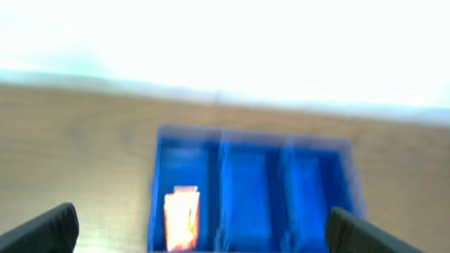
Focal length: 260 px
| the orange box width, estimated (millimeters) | 49 |
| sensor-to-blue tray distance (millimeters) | 407 |
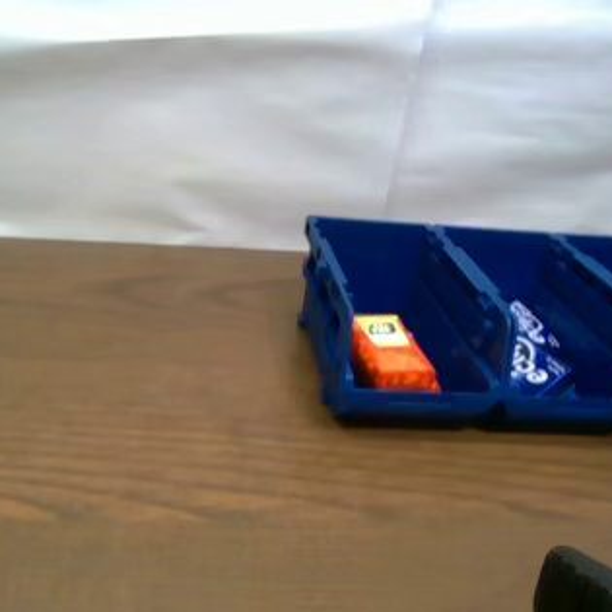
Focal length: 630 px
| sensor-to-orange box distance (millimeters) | 377 |
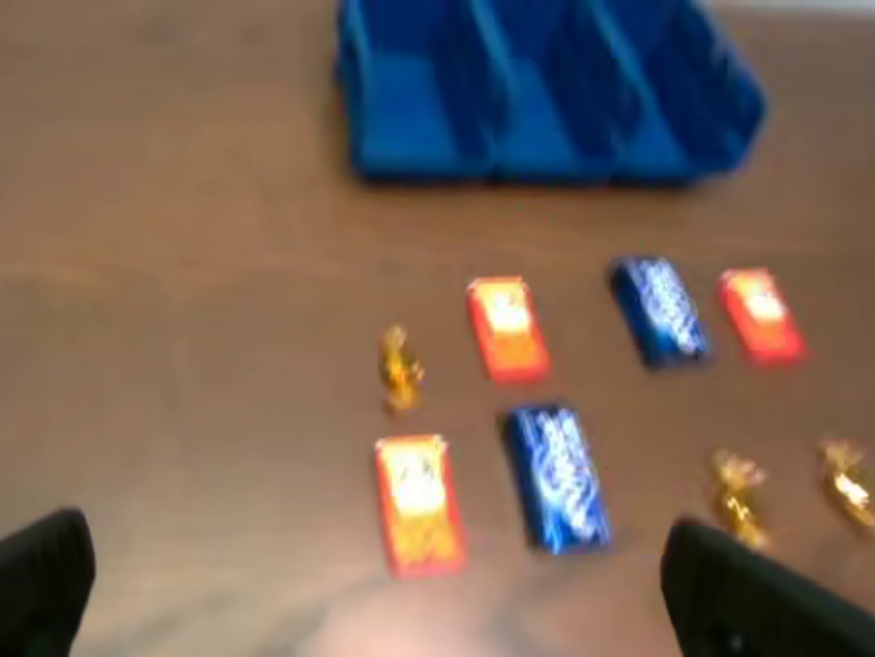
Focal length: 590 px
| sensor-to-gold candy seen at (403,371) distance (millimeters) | 349 |
